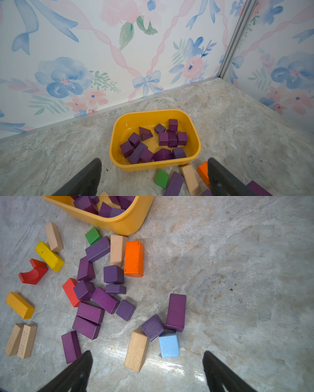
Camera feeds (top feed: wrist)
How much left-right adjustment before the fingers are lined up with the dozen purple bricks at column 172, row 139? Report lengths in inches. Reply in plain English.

I need to move sideways to line up with the dozen purple bricks at column 172, row 139, and the move is 2.2 inches right.

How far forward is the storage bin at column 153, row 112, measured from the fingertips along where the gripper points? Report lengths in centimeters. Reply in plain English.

Looking down the gripper's axis, the fingertips are behind the storage bin at column 153, row 112 by 25.7 centimeters.

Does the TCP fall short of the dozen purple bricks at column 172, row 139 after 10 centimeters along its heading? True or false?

True.

